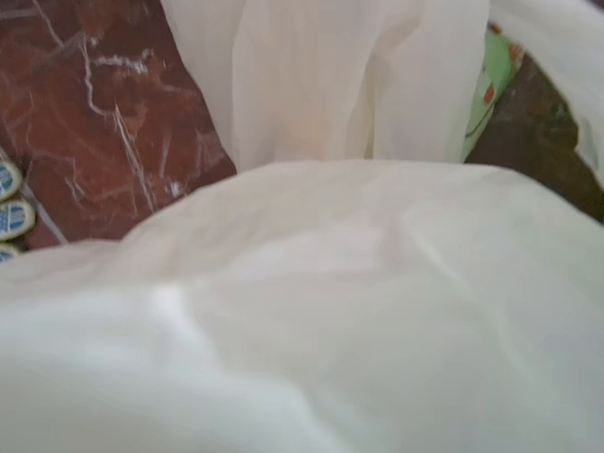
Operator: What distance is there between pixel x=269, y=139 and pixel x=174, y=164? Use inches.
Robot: 5.2 inches
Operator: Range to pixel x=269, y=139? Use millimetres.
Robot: 197 millimetres
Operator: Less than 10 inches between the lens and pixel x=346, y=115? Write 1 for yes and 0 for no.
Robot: 1
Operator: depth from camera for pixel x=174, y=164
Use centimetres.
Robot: 30.1 centimetres
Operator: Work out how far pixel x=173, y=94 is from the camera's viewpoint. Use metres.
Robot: 0.307 metres
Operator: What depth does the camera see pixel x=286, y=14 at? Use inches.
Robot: 6.1 inches
